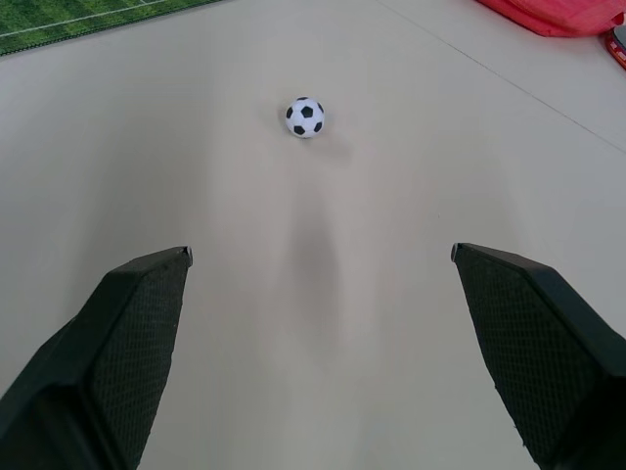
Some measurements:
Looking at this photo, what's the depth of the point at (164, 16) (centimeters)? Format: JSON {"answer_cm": 28.2}
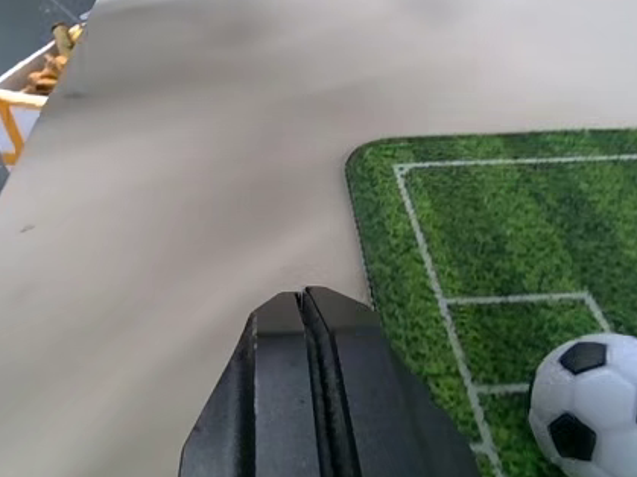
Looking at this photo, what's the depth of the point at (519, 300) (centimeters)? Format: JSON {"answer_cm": 12.1}
